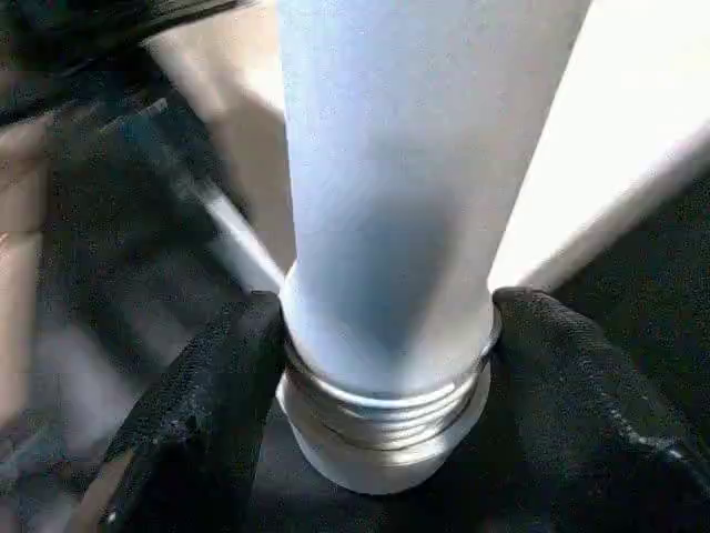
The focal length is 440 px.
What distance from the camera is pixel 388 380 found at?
0.08 metres

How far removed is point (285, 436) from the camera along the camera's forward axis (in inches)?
5.30

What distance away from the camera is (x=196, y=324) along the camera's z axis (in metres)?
0.16

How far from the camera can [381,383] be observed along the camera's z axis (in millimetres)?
83

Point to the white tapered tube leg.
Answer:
[412, 166]

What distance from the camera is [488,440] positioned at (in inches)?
5.36
